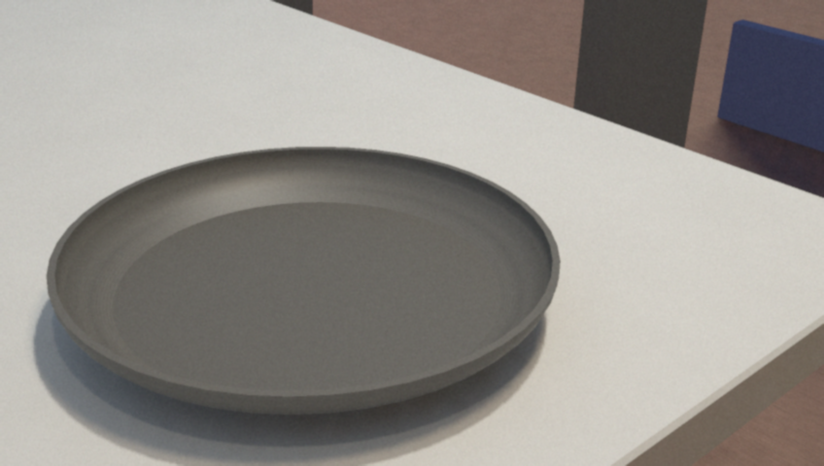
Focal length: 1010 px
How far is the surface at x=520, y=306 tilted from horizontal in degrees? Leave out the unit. 32
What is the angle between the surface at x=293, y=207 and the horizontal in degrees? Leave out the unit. 1
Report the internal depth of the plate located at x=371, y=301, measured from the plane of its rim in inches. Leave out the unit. 0.8
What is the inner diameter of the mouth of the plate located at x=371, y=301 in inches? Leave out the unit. 7.8
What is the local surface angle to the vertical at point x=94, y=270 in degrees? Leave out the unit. 56
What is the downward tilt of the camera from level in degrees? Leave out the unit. 28
